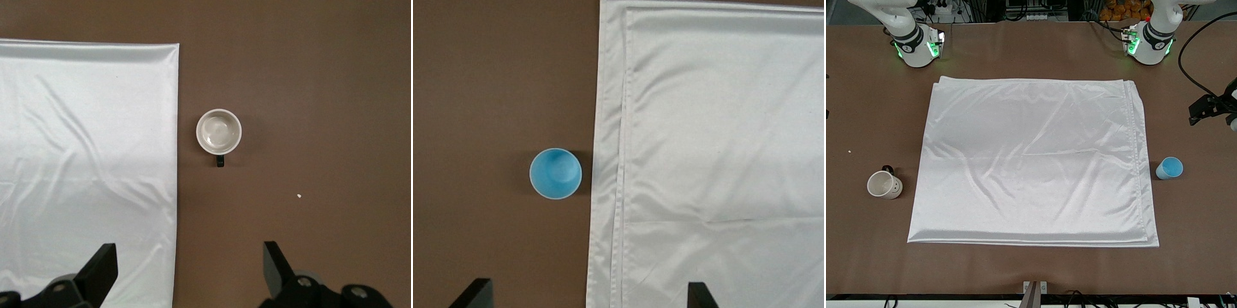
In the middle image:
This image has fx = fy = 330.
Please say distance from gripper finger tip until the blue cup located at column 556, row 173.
41.9 cm
